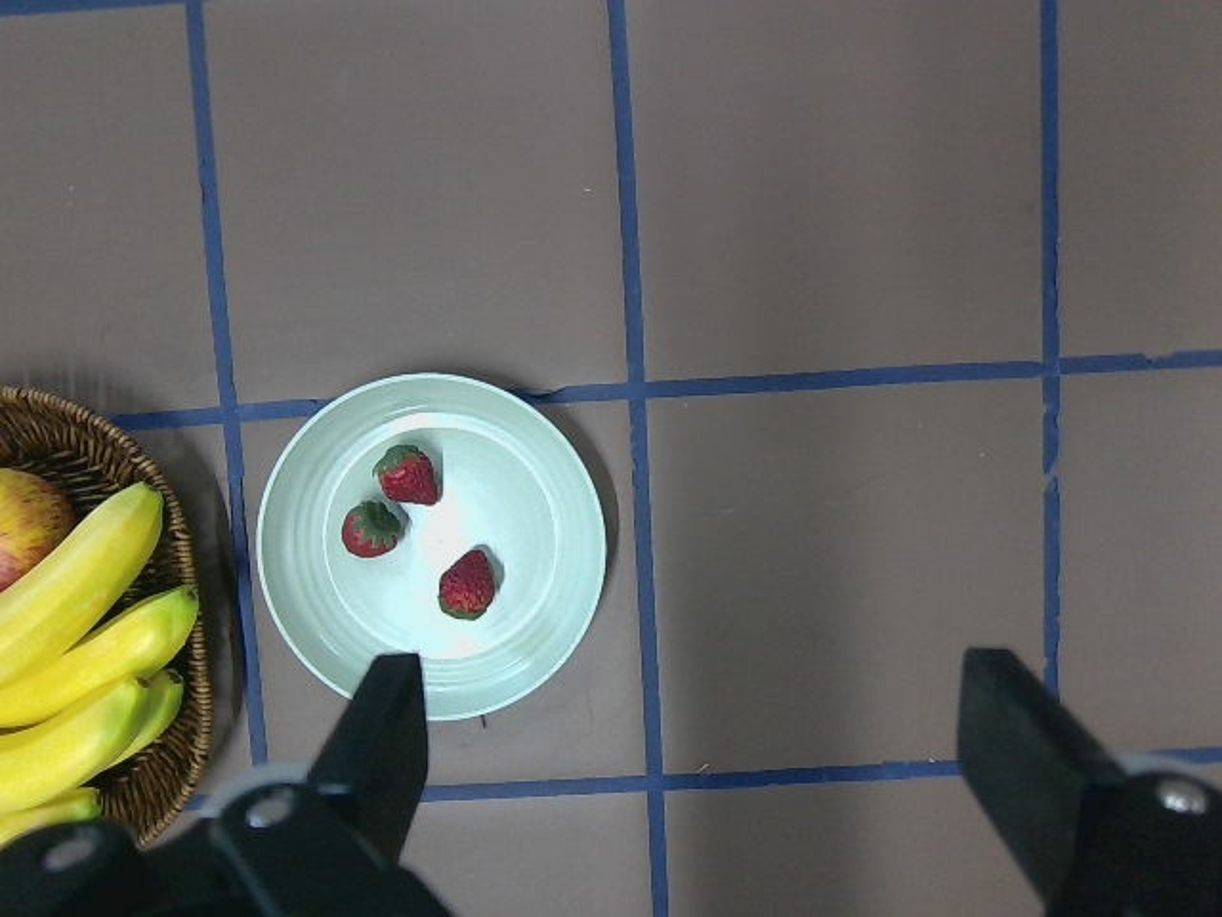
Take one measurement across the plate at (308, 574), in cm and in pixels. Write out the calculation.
True size ≈ 19.7 cm
Edges: (265, 495), (602, 593)
Size in pixels = √((602 − 265)² + (593 − 495)²) = 351 px
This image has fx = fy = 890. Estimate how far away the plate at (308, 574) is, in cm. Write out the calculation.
Depth = focal length × true size / size in pixels = 890 × 19.7 / 351 = 50.0 cm
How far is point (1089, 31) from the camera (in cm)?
49.3
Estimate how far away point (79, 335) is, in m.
0.516
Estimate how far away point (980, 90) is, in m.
0.496
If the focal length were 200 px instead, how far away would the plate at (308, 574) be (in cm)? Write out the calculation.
Depth = focal length × true size / size in pixels = 200 × 19.7 / 351 = 11.2 cm
